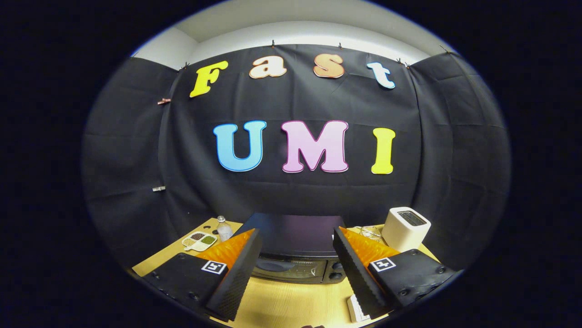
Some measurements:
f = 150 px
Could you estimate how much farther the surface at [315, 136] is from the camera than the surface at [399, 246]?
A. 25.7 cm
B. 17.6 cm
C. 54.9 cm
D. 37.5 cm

D

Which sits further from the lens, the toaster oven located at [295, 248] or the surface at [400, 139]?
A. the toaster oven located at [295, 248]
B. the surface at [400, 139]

B

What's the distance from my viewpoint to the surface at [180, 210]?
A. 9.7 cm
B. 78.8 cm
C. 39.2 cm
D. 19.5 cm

B

